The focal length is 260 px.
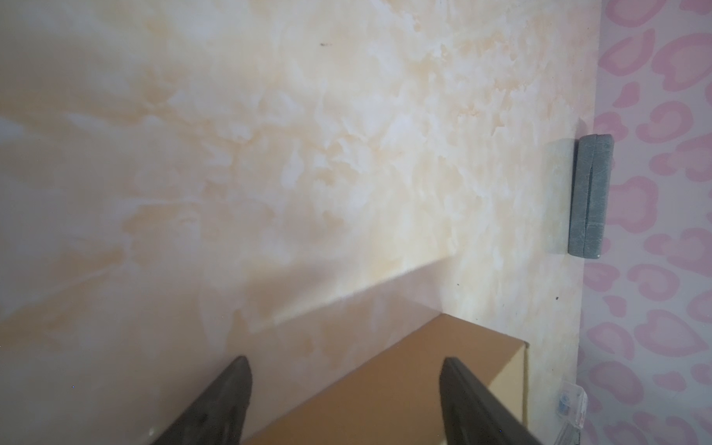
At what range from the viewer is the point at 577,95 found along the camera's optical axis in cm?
38.1

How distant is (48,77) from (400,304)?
0.525 ft

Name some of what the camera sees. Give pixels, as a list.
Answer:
- box [383, 394]

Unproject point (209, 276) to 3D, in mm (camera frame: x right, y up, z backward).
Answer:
(-51, -17, -88)

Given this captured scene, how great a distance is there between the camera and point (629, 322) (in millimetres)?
499

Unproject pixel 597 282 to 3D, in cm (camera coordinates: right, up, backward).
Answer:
(46.1, -10.7, -52.5)

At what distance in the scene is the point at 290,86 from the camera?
10.2cm

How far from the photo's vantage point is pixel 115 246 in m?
0.07

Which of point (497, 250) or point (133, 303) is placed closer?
point (133, 303)

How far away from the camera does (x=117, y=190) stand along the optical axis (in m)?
0.07

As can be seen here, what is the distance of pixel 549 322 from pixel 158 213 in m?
0.45

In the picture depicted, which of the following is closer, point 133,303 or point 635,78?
point 133,303

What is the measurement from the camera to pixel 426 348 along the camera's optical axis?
0.15 metres

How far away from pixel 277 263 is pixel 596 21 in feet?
1.94

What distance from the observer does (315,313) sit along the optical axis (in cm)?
11.7

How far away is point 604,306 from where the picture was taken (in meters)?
0.52

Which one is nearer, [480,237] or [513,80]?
[480,237]

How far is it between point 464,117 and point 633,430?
0.69 meters
